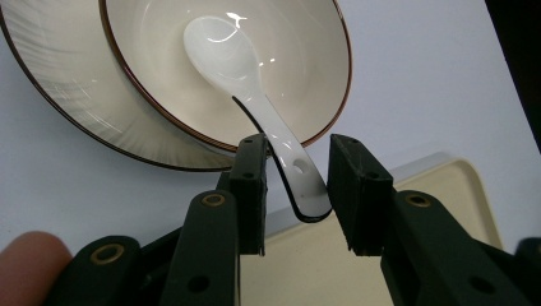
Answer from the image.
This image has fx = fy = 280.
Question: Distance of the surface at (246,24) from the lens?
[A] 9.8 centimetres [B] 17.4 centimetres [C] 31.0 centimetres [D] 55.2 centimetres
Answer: [B]

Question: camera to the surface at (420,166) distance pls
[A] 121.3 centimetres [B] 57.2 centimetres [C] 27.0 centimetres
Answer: [C]

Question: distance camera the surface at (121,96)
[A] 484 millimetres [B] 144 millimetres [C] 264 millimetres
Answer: [B]

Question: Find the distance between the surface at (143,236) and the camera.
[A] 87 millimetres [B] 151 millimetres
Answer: [B]

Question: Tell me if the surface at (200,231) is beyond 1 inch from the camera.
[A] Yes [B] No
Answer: [A]

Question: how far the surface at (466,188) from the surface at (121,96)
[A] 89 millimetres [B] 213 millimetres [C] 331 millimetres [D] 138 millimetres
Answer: [C]

